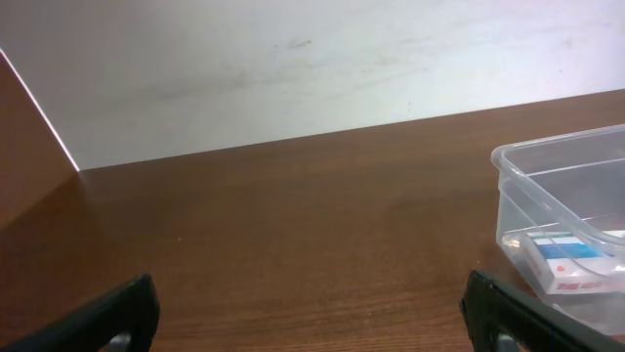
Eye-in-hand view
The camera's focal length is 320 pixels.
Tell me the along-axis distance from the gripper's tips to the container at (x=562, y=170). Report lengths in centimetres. roughly 19.6 centimetres
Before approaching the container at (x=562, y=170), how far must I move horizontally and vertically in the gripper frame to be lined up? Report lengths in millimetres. right 234 millimetres, then down 52 millimetres
